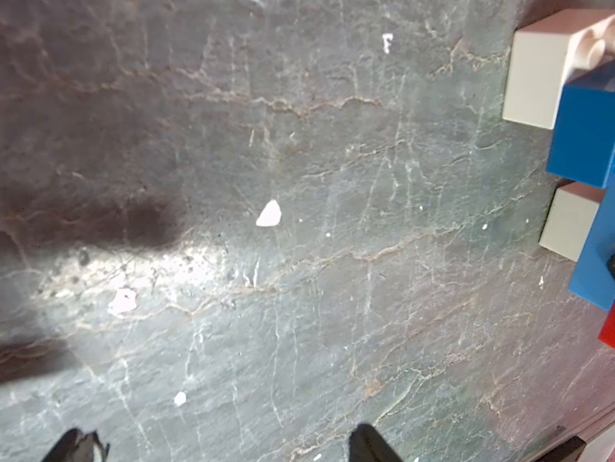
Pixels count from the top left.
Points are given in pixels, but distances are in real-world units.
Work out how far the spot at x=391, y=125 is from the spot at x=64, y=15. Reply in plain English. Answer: The spot at x=64, y=15 lies at a distance from the spot at x=391, y=125 of about 10.5cm.
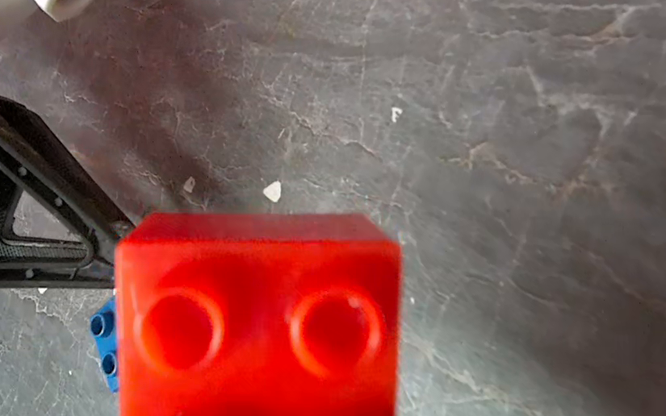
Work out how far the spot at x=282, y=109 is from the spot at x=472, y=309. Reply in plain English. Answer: The spot at x=472, y=309 lies at a distance from the spot at x=282, y=109 of about 11.1cm.
